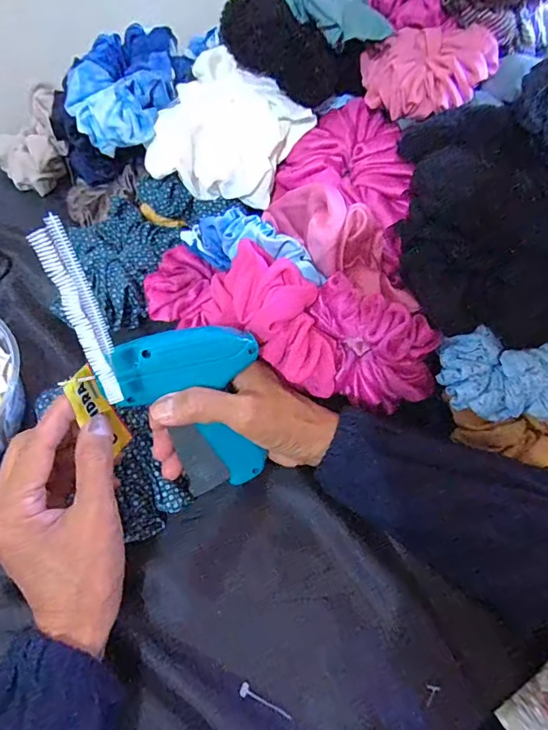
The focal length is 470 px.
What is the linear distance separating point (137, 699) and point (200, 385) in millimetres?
187

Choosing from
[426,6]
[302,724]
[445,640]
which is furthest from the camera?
[426,6]

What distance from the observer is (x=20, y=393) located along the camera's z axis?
35.7cm

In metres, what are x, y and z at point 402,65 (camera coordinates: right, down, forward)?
(0.097, -0.226, 0.351)

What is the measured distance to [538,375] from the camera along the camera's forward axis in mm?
315

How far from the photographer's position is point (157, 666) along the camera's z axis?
280 mm

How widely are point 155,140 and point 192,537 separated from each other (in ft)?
1.085

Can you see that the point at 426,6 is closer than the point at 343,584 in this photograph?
No

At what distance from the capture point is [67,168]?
0.508 meters

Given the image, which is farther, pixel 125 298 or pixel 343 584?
pixel 125 298

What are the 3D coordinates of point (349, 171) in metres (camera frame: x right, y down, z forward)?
(0.063, -0.163, 0.392)

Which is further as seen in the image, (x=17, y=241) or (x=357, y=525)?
(x=17, y=241)

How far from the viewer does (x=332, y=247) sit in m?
0.341

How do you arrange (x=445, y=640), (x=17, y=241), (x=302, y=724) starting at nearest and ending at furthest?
(x=302, y=724) → (x=445, y=640) → (x=17, y=241)

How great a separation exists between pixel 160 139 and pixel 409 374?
29.1 cm

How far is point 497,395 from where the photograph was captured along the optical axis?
0.314m

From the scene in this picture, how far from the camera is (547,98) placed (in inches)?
11.70

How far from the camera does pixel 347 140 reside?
388 millimetres

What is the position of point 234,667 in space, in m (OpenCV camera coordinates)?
(-0.025, 0.186, 0.286)

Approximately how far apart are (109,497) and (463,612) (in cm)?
24.4

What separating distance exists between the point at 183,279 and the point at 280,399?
0.525ft

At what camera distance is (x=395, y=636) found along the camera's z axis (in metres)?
0.302

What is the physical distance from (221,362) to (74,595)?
152mm
